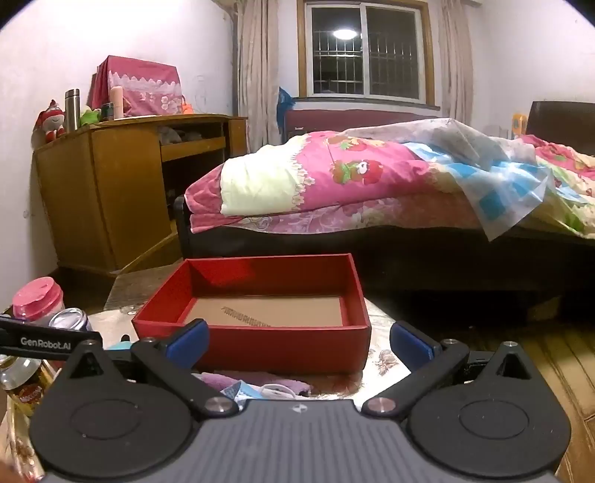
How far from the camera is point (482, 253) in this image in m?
0.576

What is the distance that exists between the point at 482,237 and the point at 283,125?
2666mm

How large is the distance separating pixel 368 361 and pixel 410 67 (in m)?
3.414

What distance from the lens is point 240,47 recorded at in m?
2.324

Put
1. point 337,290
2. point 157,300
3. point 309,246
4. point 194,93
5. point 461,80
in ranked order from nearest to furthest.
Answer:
point 157,300, point 337,290, point 309,246, point 194,93, point 461,80

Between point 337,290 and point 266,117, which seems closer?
point 337,290

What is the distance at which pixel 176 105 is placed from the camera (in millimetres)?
1497

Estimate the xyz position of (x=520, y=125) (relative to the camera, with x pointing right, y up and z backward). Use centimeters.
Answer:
(201.5, 122.1, -171.8)

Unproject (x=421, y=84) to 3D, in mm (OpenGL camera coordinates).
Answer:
(1408, 2031, -2547)

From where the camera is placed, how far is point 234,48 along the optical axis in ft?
7.928

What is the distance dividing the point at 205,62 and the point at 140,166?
5.998ft

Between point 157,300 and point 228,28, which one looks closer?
point 157,300

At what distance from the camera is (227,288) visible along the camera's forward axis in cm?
47.6

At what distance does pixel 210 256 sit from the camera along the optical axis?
0.664 metres

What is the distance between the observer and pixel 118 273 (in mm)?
816

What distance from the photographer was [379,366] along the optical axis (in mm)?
321

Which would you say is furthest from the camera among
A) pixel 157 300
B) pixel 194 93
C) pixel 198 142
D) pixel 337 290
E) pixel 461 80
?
pixel 461 80

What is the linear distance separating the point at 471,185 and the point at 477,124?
2.933 metres

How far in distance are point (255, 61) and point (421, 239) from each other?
9.321 ft

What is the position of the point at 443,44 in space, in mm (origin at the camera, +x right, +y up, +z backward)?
(1625, 2428, -2114)

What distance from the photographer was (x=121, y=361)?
2.86 inches

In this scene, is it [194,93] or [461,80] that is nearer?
[194,93]

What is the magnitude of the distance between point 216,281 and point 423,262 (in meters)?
0.460
